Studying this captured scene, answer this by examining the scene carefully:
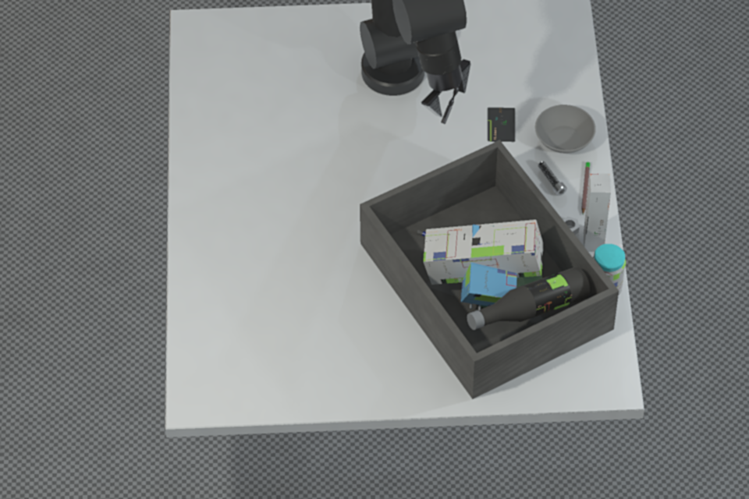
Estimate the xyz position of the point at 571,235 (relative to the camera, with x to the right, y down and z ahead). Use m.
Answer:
(0.355, -0.026, 4.288)

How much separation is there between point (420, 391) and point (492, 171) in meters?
0.482

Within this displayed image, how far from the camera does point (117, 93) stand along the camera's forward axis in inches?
226.34

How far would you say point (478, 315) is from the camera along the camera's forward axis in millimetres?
4177

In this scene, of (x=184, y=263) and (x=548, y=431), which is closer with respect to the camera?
(x=184, y=263)

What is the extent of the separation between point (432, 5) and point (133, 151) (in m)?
1.670

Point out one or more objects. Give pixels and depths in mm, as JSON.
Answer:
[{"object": "box", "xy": [597, 210], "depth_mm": 4315}, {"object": "card", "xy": [501, 124], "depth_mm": 4599}]

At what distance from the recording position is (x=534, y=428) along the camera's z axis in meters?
5.171

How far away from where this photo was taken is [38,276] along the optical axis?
542.4 centimetres

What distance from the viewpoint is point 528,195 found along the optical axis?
437.4 centimetres

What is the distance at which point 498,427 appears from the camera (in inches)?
203.66

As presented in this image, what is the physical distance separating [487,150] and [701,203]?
1.262m

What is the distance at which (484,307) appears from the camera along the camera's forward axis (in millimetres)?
4318

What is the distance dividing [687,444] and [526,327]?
0.967m

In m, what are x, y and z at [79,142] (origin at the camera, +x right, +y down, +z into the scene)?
(-0.700, -0.255, 5.660)

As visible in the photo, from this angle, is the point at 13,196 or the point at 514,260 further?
the point at 13,196

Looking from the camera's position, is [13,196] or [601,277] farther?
[13,196]

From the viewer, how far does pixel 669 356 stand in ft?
17.327
